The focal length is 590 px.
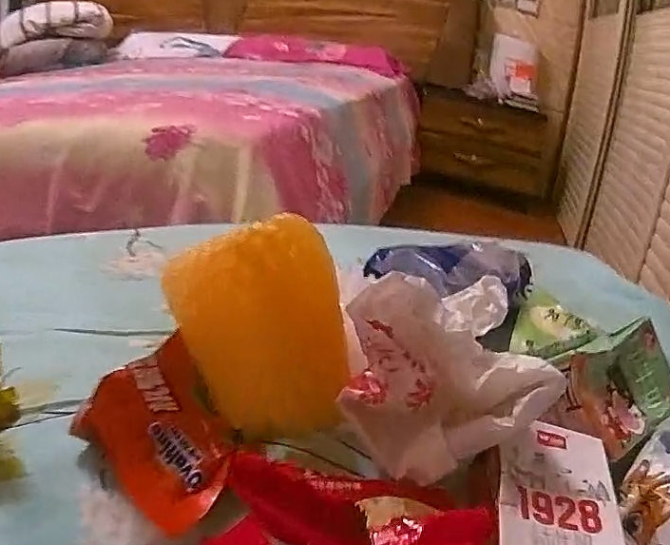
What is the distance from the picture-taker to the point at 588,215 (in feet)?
4.959

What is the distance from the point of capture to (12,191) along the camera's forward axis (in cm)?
72.4

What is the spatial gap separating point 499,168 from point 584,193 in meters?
0.416

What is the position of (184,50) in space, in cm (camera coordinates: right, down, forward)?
(-47.2, -78.6, 191.5)

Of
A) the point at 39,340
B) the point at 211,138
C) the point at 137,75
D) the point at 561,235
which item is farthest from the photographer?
the point at 561,235

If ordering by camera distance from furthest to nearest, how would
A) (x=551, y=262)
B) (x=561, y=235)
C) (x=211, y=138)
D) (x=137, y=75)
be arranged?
(x=561, y=235) → (x=137, y=75) → (x=211, y=138) → (x=551, y=262)

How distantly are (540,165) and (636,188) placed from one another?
78.5 centimetres

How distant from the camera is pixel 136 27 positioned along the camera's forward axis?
2092mm

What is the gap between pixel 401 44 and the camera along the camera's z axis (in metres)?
1.938

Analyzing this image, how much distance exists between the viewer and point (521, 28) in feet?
6.193

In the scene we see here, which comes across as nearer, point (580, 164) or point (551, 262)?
point (551, 262)

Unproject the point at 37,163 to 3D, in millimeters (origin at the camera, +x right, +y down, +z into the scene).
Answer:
(-379, -167, 719)

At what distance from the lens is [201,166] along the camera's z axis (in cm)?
69.6

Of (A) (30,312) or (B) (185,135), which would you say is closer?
(A) (30,312)

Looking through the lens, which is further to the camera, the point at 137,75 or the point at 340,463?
the point at 137,75

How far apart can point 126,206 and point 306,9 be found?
1.546 m

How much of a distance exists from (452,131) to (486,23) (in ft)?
1.422

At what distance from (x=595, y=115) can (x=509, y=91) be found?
0.394m

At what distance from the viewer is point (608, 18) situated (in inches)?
58.54

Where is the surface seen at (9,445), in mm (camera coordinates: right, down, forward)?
(-134, 65, 212)

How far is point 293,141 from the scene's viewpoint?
83.0 cm

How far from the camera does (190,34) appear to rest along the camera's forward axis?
6.574 feet

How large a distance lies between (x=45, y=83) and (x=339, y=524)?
4.359ft
